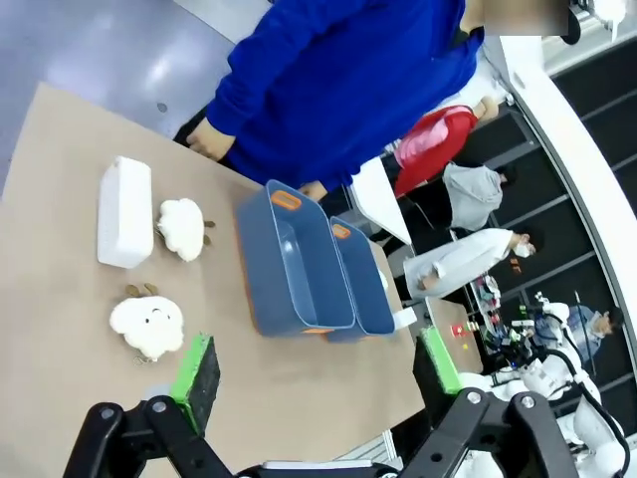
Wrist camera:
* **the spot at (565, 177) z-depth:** 3.9 m
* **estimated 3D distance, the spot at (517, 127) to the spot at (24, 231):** 5.7 m
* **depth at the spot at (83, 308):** 0.4 m
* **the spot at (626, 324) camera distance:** 3.0 m
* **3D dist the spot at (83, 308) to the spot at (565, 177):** 5.0 m
